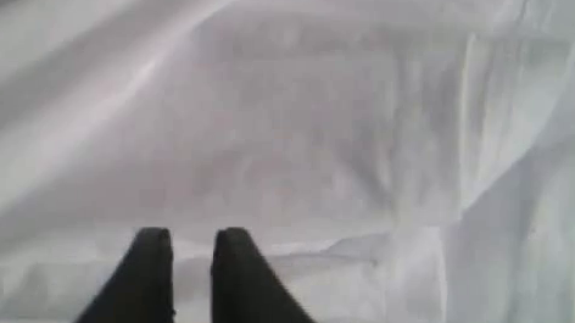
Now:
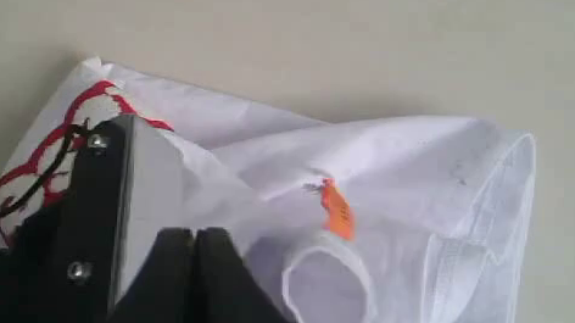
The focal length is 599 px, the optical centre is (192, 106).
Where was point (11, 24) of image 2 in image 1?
out of view
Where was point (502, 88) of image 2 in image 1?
out of view
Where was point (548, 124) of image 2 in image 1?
out of view
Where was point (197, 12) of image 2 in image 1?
out of view
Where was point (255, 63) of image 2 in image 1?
out of view
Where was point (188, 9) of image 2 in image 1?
out of view
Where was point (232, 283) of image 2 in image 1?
on the gripper
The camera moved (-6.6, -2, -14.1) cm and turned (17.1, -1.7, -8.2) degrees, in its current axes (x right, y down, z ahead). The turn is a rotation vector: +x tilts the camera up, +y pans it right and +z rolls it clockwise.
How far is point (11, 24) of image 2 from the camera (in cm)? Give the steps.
Same point in image 1: out of view, so can't triangulate
Estimated depth: about 52.0 cm
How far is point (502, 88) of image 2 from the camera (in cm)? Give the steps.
Same point in image 1: out of view, so can't triangulate
Estimated depth: about 38.0 cm
